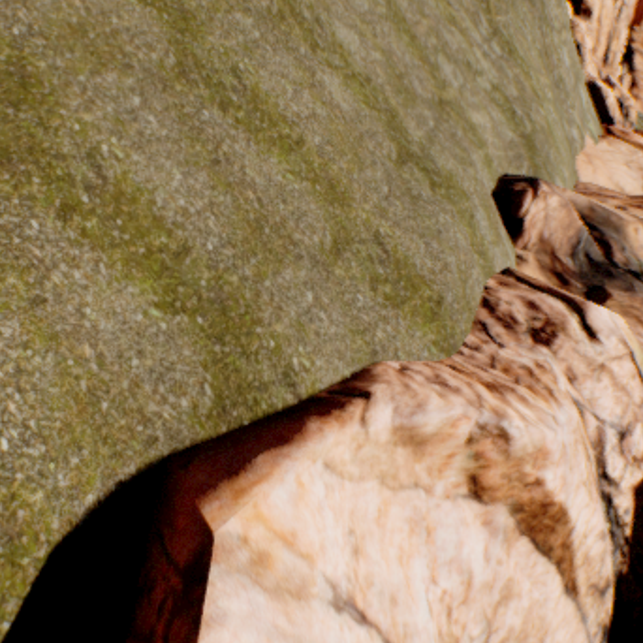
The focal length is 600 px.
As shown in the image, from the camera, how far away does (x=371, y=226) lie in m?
8.77

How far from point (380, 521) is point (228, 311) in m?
2.59

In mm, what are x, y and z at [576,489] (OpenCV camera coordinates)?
(3165, 2134, 8255)

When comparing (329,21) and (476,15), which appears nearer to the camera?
(329,21)

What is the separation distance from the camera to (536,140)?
1666 cm

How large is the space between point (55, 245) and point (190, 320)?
4.95 ft

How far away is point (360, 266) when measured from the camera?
825cm

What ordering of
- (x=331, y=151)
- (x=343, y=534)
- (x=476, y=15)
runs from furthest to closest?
(x=476, y=15), (x=331, y=151), (x=343, y=534)

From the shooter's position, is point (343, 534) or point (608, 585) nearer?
point (343, 534)

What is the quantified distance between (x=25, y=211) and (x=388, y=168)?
6292 millimetres

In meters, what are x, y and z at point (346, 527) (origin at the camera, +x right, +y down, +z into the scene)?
(0.19, 1.84, 5.51)

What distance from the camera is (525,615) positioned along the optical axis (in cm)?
761

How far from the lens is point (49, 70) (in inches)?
236

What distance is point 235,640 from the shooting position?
3922 mm

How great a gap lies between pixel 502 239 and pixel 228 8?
279 inches

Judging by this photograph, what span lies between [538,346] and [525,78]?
35.8ft

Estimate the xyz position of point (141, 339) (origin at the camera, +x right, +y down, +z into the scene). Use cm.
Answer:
(-172, 17, 550)

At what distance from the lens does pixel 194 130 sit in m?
7.10

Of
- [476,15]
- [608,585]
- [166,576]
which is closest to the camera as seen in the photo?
[166,576]

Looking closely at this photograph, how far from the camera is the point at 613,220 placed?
14861 millimetres

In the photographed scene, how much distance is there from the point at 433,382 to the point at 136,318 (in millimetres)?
3671

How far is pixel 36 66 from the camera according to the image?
589 cm
